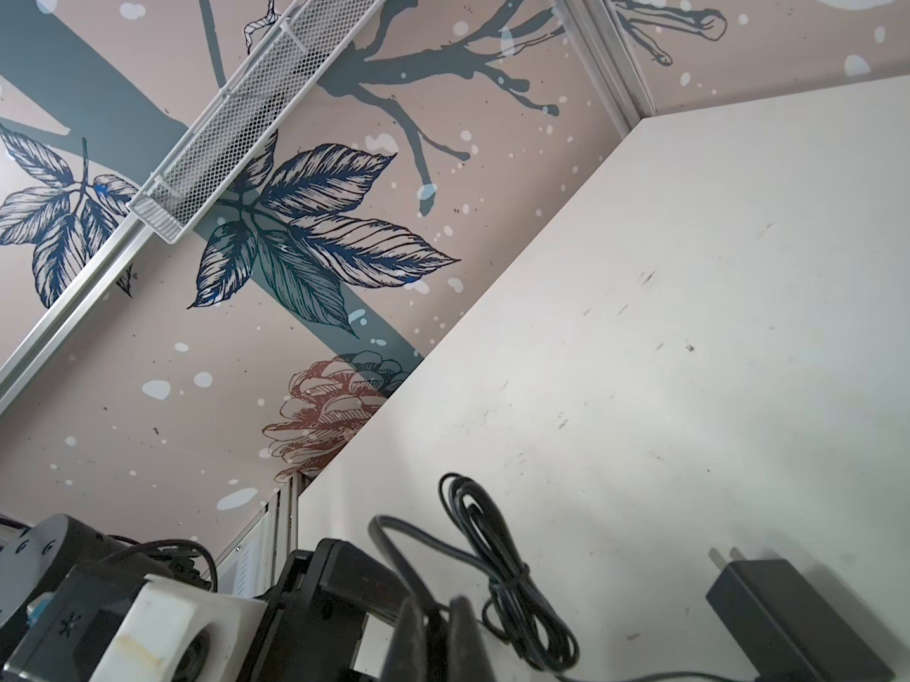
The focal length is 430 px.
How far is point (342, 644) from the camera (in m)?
0.202
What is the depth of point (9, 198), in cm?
48.8
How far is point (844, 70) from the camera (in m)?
0.397
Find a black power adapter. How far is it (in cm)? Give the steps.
Pixel: (796, 638)
Endpoints: (752, 662), (821, 596)
Size in pixels = √((821 − 752)² + (662 − 596)²) = 95 px
True size ≈ 4.0 cm
Depth = focal length × true size / size in pixels = 430 × 4.0 / 95 = 18.1 cm
